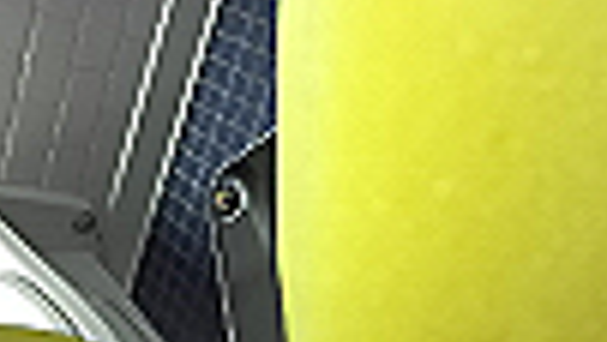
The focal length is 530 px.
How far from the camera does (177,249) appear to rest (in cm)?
117.0

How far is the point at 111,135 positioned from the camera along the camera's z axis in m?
1.090

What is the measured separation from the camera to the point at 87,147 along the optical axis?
106.2 cm

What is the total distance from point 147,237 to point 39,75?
16.48 inches

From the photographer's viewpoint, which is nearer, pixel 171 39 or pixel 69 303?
pixel 69 303

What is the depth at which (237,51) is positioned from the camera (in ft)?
3.524

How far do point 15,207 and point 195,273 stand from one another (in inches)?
14.35

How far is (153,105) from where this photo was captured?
113.3cm

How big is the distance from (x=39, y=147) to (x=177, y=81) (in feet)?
1.009

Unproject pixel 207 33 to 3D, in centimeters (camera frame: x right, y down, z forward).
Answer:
(-20.0, -28.9, 113.6)

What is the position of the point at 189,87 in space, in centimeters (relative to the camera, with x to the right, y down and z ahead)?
(-24.5, -18.0, 116.4)

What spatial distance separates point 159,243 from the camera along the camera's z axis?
1.209m

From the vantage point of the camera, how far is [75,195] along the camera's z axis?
1.067 meters

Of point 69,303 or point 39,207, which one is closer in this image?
point 69,303

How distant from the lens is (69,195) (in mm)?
1059

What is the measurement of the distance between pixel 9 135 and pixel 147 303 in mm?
487

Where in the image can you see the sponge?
(561, 195)
